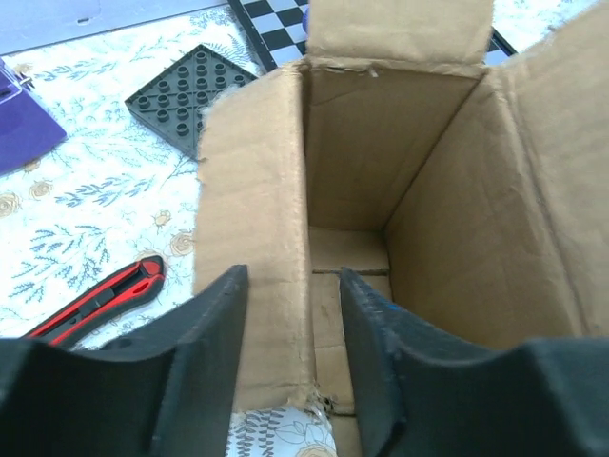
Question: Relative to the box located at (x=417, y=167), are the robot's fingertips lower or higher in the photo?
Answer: Lower.

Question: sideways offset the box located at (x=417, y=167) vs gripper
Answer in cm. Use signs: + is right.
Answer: 8.6

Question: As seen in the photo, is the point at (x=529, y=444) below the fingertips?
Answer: Yes.

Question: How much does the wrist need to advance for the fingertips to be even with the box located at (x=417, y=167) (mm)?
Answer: 124

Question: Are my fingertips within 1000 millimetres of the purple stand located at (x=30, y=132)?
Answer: Yes.

